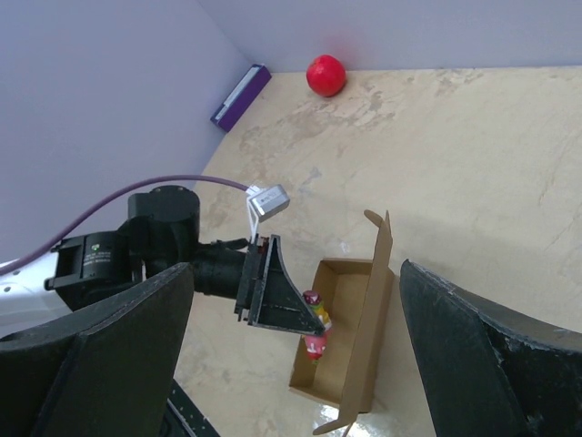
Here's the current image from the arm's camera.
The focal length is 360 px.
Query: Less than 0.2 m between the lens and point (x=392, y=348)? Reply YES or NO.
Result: NO
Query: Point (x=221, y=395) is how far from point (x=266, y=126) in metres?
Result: 0.568
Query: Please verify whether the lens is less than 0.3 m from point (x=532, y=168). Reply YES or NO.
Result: NO
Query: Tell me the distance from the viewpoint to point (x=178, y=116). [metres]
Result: 0.866
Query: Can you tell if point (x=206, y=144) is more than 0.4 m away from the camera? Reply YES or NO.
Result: YES
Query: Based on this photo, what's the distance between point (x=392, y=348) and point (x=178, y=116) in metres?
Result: 0.715
